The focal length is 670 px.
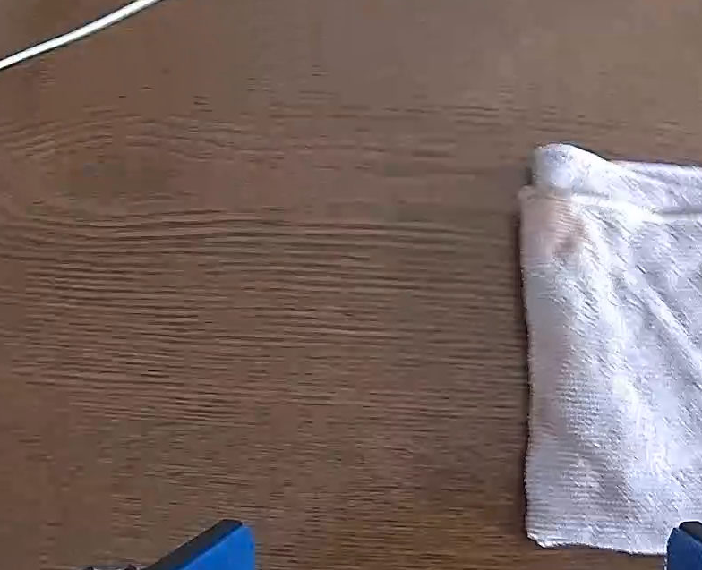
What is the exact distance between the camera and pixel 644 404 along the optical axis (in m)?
0.245

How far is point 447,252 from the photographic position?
10.67 inches

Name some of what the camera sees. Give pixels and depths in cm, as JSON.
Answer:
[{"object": "folded towel", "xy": [689, 359], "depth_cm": 25.1}, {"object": "brown wooden table", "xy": [227, 278], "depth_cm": 26.9}]

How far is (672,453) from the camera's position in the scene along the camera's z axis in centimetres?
23.7

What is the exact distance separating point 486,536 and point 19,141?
277 millimetres

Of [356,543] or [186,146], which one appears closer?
[356,543]

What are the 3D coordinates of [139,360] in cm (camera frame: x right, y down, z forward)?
(-8.4, 2.8, 25.8)

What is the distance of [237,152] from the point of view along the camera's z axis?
0.955 ft

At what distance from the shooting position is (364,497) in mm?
237

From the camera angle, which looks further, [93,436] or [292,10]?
[292,10]

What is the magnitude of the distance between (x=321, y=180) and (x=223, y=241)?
4.8 cm

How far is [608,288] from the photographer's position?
26.2cm

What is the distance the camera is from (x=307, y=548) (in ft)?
0.755

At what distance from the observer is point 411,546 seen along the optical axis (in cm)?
22.9

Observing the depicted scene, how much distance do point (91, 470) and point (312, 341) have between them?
0.330ft

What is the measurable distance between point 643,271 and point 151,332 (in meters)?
0.202

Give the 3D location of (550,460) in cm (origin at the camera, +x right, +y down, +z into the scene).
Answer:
(7.4, 6.5, 23.8)
